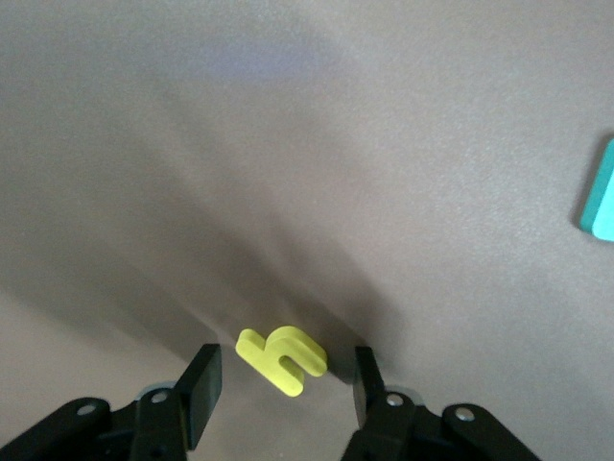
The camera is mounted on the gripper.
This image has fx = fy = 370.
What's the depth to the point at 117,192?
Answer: about 0.142 meters
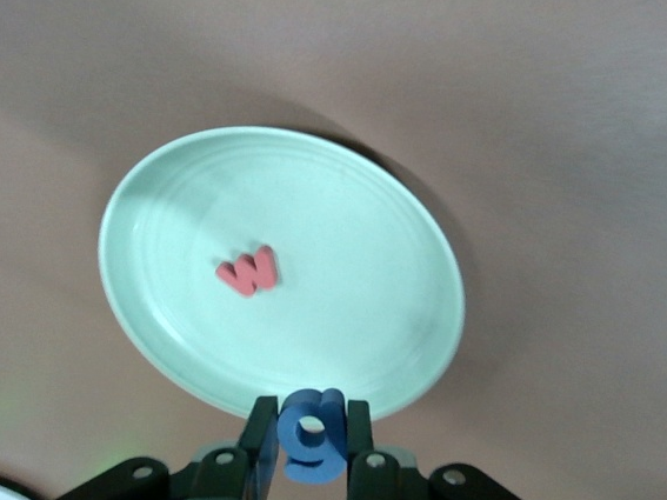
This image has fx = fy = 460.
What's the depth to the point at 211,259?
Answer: about 0.265 meters
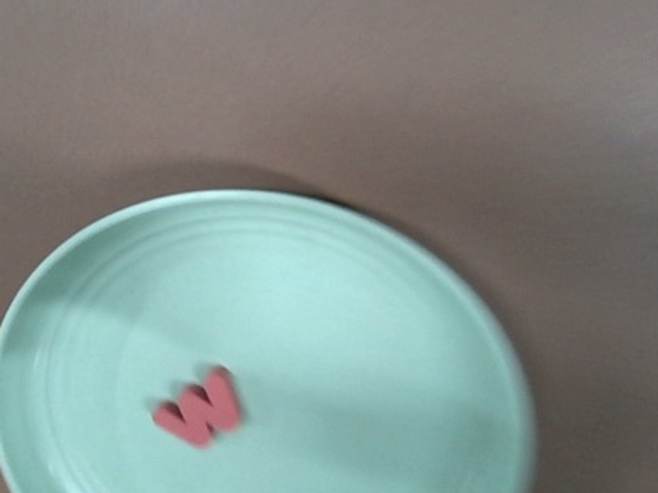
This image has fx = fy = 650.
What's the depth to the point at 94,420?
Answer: about 0.253 meters
